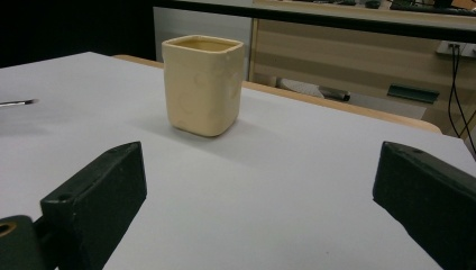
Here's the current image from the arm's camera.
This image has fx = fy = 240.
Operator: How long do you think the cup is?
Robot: 13.5 centimetres
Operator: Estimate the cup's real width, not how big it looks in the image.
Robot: 9.4 centimetres
